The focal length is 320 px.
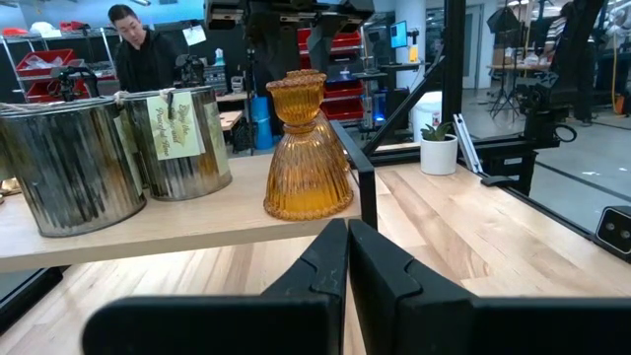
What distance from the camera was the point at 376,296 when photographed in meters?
0.07

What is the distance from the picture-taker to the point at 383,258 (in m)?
0.07

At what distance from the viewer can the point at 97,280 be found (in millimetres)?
449

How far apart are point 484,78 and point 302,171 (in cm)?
418.0

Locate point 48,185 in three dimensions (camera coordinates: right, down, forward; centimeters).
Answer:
(-18.5, 0.4, 21.7)

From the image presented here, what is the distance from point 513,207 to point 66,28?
3.98 meters

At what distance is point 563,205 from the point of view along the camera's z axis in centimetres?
202.9

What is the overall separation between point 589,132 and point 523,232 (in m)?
4.16

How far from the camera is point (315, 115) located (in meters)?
0.23

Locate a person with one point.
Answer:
[138, 48]

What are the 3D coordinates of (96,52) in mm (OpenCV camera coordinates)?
(-2197, -1266, 3124)

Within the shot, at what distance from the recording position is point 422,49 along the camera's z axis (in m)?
3.42

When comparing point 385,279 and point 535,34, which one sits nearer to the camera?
point 385,279

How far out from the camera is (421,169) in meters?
0.72

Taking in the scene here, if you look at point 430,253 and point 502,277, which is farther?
point 430,253

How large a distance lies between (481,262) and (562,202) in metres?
2.17

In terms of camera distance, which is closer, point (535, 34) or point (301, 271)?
point (301, 271)

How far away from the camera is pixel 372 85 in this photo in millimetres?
3331
